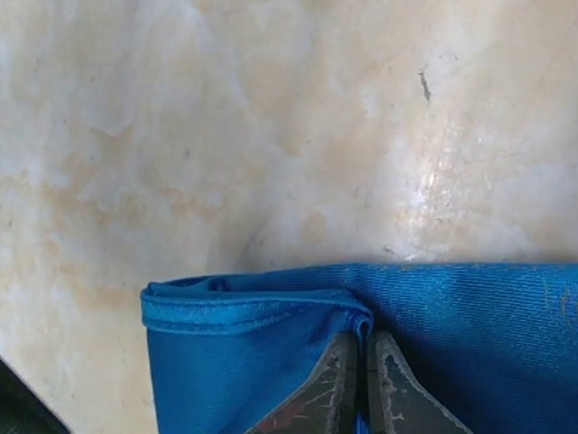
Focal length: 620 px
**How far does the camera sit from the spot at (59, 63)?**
26.0 centimeters

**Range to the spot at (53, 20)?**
26.3 centimeters

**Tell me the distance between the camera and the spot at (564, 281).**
11.6 centimeters

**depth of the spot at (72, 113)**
25.4 centimeters

